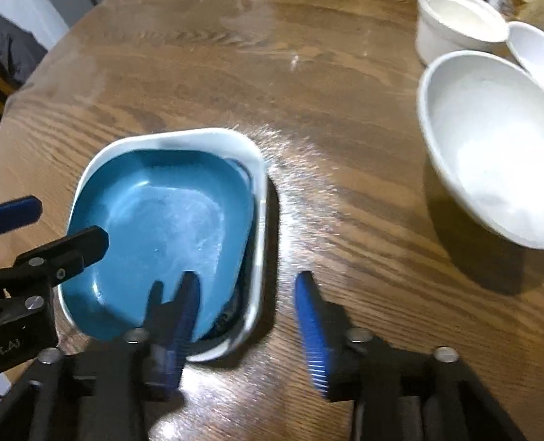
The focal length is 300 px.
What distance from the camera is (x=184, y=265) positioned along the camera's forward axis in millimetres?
175

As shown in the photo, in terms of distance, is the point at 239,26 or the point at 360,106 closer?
the point at 360,106

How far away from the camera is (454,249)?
170mm

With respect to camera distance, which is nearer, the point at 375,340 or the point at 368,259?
the point at 375,340

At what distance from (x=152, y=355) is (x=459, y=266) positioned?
0.596 ft

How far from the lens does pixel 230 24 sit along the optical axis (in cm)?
27.1

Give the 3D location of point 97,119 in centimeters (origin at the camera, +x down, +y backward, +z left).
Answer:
(-10.2, -25.5, 17.8)

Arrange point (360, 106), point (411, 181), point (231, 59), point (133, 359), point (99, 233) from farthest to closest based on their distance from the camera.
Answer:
point (231, 59)
point (360, 106)
point (411, 181)
point (99, 233)
point (133, 359)

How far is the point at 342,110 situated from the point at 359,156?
0.139 ft

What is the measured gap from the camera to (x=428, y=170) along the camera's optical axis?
0.622 feet

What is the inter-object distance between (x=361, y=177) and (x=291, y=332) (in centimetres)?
11.0

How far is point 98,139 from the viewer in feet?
0.80

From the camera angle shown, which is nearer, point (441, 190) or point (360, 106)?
point (441, 190)

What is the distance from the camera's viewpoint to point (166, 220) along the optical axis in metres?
0.19

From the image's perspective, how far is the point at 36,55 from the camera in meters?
0.63

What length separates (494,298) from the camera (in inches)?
6.10

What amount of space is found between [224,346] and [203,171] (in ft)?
0.35

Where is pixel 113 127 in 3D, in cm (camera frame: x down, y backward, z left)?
(-8.8, -24.6, 15.0)

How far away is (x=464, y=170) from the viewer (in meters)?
0.18

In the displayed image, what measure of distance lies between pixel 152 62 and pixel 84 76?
10.9 cm

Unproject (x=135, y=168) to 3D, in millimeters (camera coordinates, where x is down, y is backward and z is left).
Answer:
(-36, -192, 95)

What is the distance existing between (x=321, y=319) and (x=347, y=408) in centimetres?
10.5

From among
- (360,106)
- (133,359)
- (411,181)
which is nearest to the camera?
(133,359)
